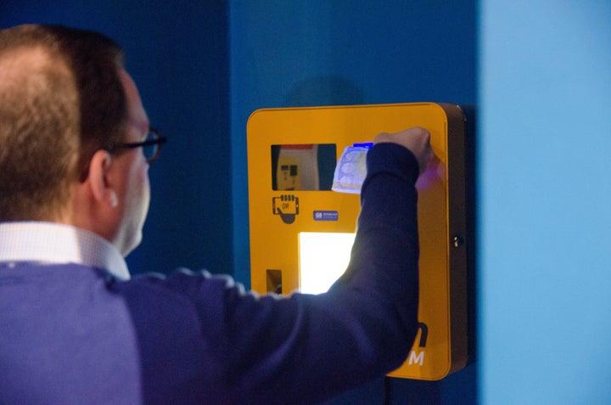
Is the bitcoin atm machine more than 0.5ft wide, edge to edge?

yes

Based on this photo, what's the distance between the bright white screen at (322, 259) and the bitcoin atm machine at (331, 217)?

0.2ft

